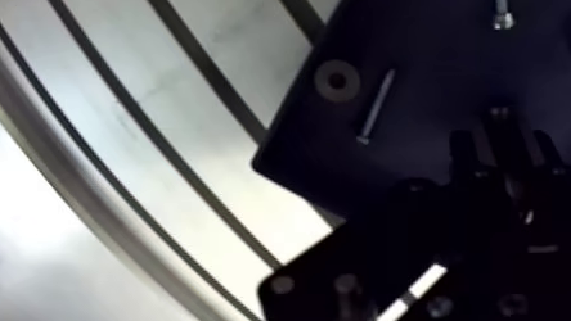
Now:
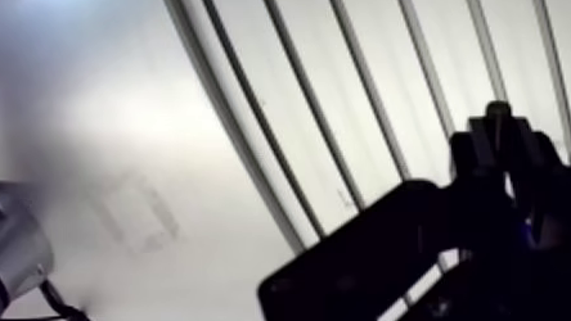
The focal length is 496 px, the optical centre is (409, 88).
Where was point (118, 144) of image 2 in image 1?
out of view
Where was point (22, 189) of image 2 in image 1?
out of view
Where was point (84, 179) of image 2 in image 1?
out of view
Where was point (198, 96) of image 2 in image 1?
out of view
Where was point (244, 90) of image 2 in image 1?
out of view
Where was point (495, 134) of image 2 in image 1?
on the gripper
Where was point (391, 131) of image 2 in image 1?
out of view
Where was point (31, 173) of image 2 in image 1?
out of view
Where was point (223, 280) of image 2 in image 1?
out of view
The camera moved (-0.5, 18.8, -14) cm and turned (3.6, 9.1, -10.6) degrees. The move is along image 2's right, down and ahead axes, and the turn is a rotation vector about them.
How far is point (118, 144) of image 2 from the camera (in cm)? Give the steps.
Match in image 1: out of view, so can't triangulate
Estimated depth ≈ 41.1 cm
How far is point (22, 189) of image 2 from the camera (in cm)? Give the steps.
Match in image 1: out of view, so can't triangulate
Estimated depth ≈ 43.5 cm
